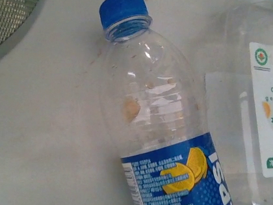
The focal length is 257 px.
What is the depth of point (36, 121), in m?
0.17
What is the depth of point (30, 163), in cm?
16.9
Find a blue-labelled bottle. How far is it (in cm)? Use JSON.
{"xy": [175, 170], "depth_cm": 13.3}
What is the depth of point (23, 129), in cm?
17.0
